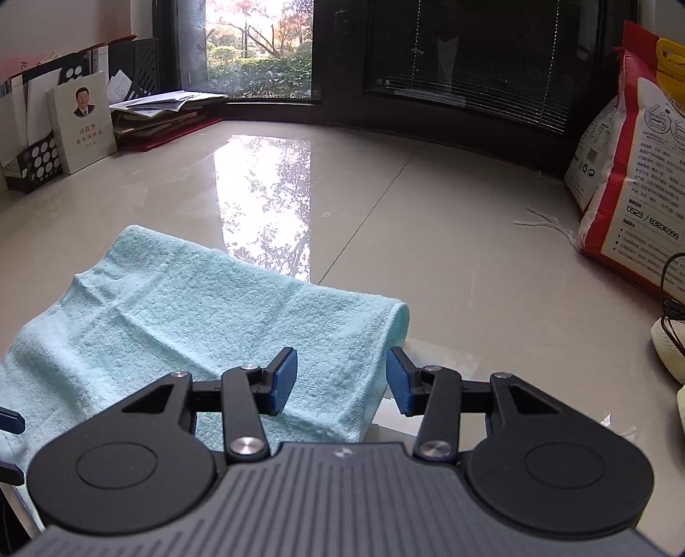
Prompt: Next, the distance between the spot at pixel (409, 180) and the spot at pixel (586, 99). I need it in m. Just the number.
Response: 0.493

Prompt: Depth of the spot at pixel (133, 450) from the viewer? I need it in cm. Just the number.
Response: 4.6

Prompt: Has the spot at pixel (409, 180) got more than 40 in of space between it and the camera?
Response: no

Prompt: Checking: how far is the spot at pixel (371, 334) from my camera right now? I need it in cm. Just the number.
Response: 19.7

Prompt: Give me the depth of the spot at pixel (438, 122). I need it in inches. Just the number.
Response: 25.2

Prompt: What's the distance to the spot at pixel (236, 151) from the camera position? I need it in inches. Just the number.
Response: 22.7

